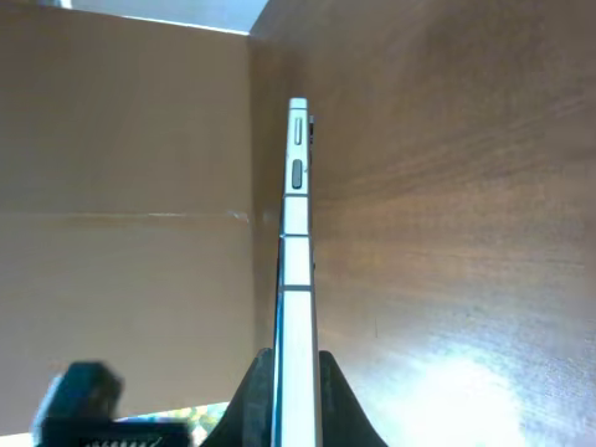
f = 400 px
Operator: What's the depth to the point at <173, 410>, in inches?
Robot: Approx. 32.8 inches.
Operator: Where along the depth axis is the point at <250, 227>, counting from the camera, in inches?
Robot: Approx. 35.6 inches.
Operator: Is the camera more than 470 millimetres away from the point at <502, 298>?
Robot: No.
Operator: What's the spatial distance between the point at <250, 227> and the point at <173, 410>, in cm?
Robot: Approx. 41.2 centimetres.
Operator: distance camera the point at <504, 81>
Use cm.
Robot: Approx. 29.1 centimetres.
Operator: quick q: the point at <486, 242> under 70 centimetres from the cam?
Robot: Yes.
